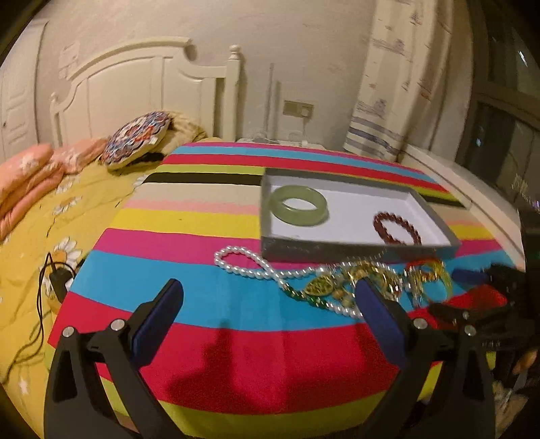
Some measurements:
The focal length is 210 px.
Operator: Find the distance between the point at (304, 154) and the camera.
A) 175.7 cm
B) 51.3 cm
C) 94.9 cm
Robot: B
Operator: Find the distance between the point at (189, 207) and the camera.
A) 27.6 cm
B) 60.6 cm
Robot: A
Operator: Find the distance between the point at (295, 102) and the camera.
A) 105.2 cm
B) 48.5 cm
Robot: A
